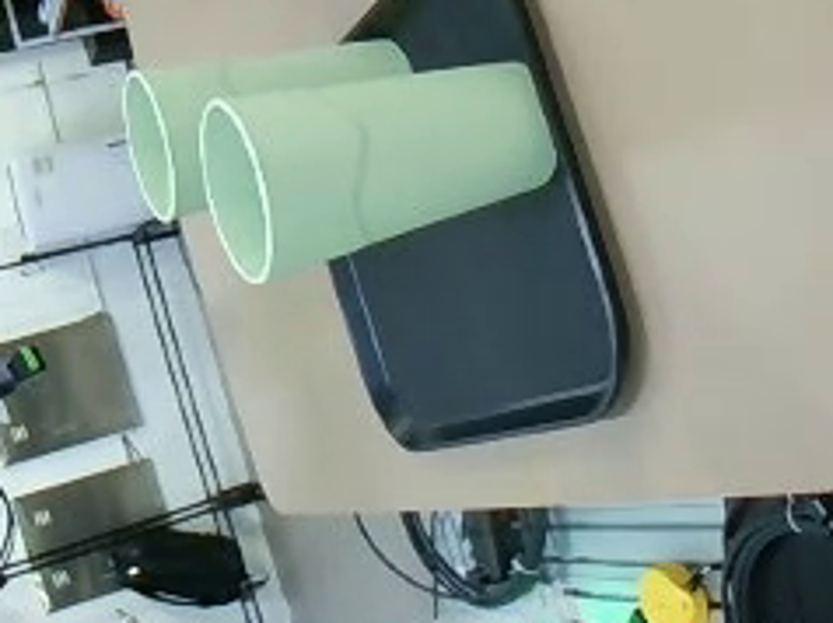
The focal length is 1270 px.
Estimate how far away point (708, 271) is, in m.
0.54
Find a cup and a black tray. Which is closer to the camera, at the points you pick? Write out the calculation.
Cup: pixel (334, 169), depth ≈ 55.0 cm
Black tray: pixel (481, 316), depth ≈ 73.8 cm
Compare the depths: 55.0 < 73.8
Closer: cup
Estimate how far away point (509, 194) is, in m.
0.63
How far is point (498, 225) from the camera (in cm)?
69.2
